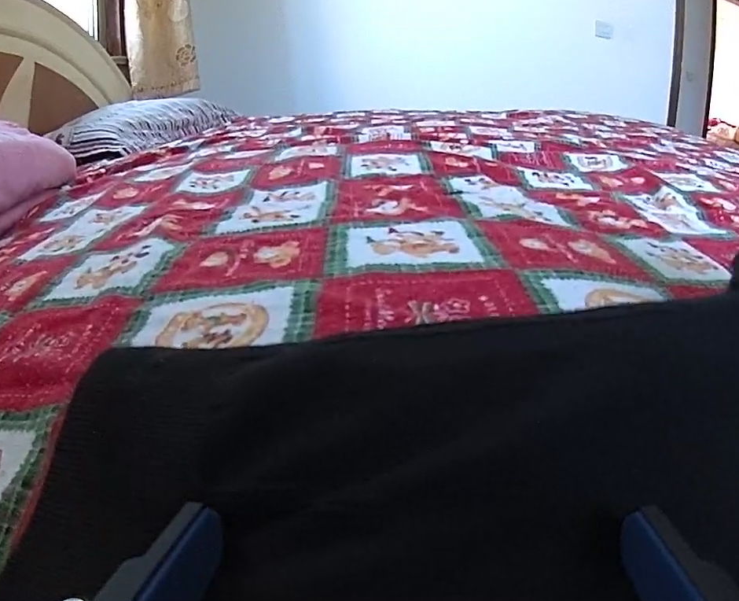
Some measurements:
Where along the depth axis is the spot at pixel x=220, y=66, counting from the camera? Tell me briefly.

Somewhere near 2.112 m.

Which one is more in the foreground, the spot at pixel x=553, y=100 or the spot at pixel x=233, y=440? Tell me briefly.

The spot at pixel x=233, y=440 is the nearer one.

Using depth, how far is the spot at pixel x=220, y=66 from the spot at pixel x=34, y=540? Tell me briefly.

Estimated: 2.456 m.

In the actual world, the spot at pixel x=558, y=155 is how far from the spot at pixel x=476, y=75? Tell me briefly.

I get 1.792 m.

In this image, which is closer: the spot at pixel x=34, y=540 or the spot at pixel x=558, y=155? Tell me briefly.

It's the spot at pixel x=34, y=540.

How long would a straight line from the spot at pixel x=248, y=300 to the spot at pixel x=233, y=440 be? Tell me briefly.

approx 0.116 m

